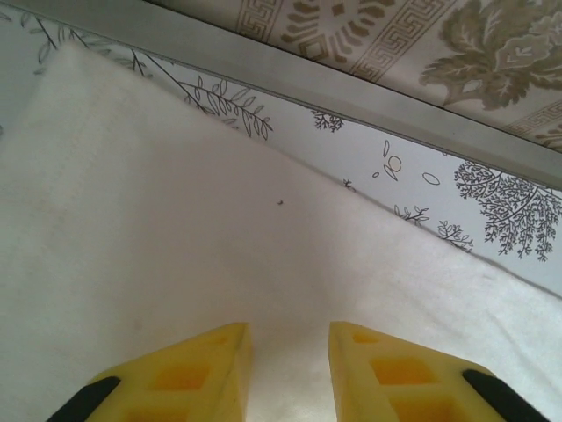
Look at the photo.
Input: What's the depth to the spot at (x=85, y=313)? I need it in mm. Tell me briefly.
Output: The z-distance from the camera to the spot at (x=85, y=313) is 89 millimeters.
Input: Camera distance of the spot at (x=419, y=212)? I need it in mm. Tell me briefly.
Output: The spot at (x=419, y=212) appears at a camera distance of 127 millimeters.
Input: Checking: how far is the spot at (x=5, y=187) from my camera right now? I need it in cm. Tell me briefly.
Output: The spot at (x=5, y=187) lies at roughly 8.9 centimeters from the camera.
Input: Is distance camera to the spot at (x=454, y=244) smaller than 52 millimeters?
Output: No
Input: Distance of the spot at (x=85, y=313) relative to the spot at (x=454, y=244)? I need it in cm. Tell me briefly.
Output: The Euclidean distance from the spot at (x=454, y=244) to the spot at (x=85, y=313) measures 12.4 centimeters.
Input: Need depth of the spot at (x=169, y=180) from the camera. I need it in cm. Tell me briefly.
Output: From the viewpoint of this photo, the spot at (x=169, y=180) is 10.2 centimeters away.
